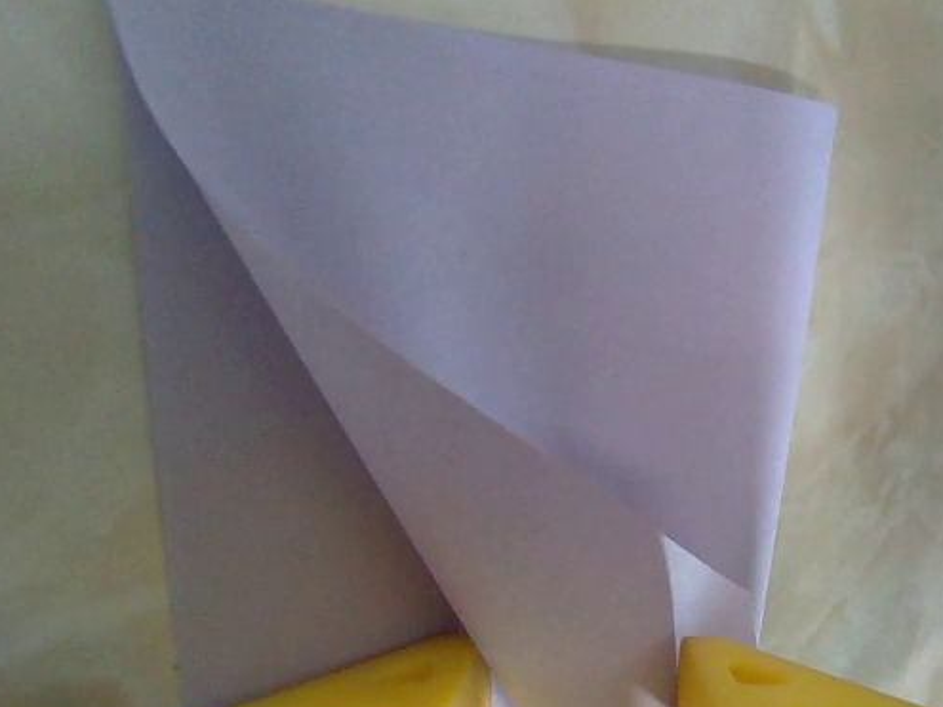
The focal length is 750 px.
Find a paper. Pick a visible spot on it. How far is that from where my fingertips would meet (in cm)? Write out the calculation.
Where the fingertips would meet: pixel (582, 672), depth ≈ 9.4 cm
Paper: pixel (526, 258), depth ≈ 8.4 cm
Forward = object depth - fingertip depth = 8.4 - 9.4 = -1.0 cm
Right of the fingertips ≈ -0.6 cm
Down from the fingertips ≈ -5.0 cm
Distance = √(forward² + right² + down²) = √((-1.0)² + (-0.6)² + (-5.0)²) = 5.1 cm
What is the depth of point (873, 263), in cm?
14.2
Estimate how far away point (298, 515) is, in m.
0.074
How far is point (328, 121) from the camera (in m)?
0.066
